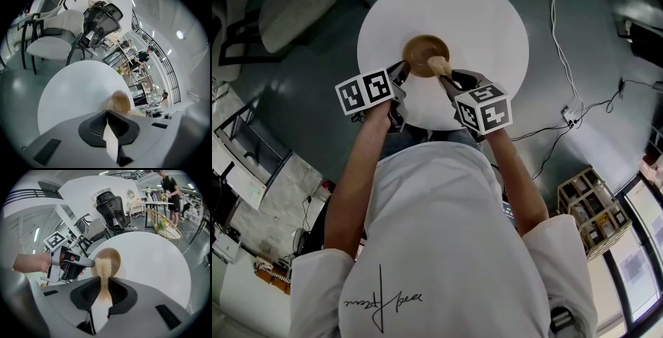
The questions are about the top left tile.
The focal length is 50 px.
Q1. Which object has the greater depth, pixel (135,76) or pixel (80,57)? Tell me briefly.
A1. Between pixel (135,76) and pixel (80,57), the one lying at greater depth is pixel (135,76).

Q2. What distance is there between pixel (92,84) and pixel (82,91) (inches)? Tell me briefly.
A2. The vector from pixel (92,84) to pixel (82,91) has a length of 1.7 in.

Q3. So how far away from us is pixel (107,54) in this picture (inches)? Tell me briefly.
A3. From where the picture was taken, pixel (107,54) is about 91.1 in away.

Q4. what depth is pixel (82,91) at
(in inches) Tell me briefly.
A4. The range from the camera to pixel (82,91) is 5.1 in.

